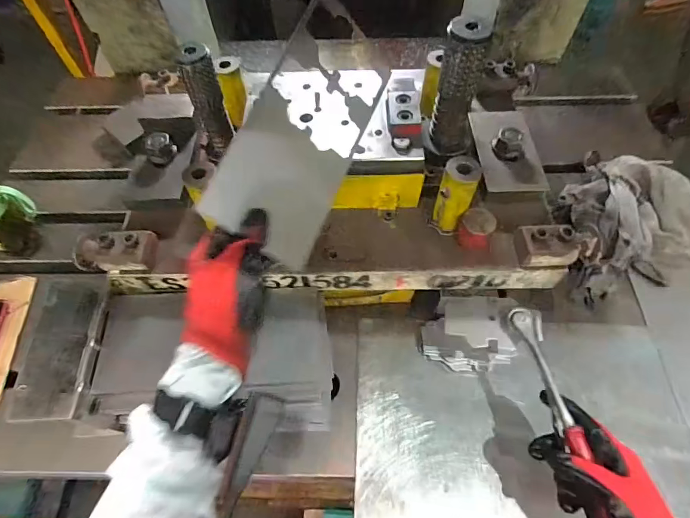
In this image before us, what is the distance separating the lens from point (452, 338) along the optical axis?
569 mm

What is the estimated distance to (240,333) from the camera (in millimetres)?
317

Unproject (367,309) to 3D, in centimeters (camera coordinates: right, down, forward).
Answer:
(3.3, 7.6, 62.4)

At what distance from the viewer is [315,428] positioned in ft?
1.704

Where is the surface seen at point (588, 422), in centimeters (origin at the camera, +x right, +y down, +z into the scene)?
(24.8, 16.6, 42.3)

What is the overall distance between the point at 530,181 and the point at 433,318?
231mm

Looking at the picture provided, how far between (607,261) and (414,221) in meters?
0.347

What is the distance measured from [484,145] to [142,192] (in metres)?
0.480

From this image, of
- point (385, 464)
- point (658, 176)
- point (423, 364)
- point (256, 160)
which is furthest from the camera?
point (658, 176)

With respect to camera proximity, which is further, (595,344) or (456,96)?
(595,344)

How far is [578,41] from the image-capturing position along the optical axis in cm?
204.3

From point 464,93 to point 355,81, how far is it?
0.158m

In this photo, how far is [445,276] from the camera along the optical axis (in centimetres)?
51.5

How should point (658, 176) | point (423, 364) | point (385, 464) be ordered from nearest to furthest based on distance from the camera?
1. point (385, 464)
2. point (423, 364)
3. point (658, 176)

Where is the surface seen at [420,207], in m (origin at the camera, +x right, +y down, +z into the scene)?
(0.100, -0.068, 0.538)

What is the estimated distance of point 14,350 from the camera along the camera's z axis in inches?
23.13

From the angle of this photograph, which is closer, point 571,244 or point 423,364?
point 571,244

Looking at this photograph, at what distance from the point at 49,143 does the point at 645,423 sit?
114.5cm

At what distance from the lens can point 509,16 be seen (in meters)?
0.818

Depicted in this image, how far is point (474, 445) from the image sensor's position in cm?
52.2

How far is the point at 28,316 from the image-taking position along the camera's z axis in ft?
2.031

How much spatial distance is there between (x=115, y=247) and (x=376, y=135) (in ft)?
1.123
